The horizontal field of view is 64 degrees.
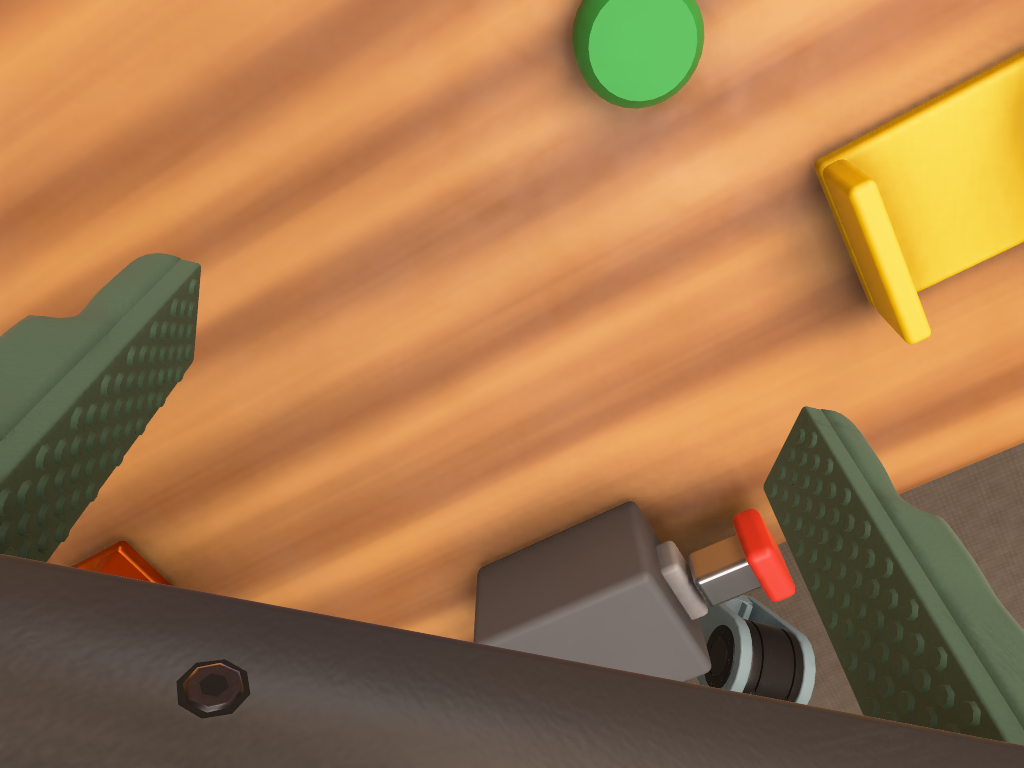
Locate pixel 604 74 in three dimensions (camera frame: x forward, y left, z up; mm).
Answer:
(278, -31, 105)

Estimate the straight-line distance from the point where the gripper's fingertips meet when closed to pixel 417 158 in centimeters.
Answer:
19.0

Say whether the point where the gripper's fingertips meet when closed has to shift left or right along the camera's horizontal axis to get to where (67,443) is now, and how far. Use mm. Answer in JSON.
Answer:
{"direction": "left", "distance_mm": 52}

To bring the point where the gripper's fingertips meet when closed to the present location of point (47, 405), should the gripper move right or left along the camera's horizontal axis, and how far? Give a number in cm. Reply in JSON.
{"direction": "left", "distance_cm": 5.4}

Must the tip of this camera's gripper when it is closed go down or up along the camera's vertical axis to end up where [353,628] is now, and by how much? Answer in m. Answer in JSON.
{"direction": "down", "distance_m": 0.019}

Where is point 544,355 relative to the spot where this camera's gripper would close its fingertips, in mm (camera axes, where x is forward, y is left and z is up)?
(207, -16, 12)

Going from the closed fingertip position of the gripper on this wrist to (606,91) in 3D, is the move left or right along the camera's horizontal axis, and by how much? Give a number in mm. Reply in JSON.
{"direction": "right", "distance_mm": 34}

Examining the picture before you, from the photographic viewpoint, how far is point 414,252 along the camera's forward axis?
337 mm

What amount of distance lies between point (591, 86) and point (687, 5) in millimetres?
40

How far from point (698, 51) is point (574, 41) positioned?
0.042 m

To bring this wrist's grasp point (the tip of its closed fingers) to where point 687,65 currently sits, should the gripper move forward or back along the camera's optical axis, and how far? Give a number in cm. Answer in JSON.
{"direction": "forward", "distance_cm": 12.4}

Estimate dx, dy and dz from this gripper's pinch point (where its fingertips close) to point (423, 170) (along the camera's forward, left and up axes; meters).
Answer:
(0.168, 0.033, 0.083)

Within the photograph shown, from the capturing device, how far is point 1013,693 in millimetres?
97

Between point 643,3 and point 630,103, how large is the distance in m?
0.032

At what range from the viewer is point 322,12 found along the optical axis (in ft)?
0.961

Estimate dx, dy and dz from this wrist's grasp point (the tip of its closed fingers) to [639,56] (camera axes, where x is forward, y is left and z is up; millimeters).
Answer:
(123, -44, 109)

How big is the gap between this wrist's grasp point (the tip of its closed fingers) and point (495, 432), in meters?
0.228

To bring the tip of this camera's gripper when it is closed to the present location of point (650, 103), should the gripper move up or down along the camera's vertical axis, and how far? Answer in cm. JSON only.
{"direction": "up", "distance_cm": 9.8}

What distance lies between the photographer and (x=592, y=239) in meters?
0.334

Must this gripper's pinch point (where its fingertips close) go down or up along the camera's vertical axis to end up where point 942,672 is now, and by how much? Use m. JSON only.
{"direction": "down", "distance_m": 0.036}
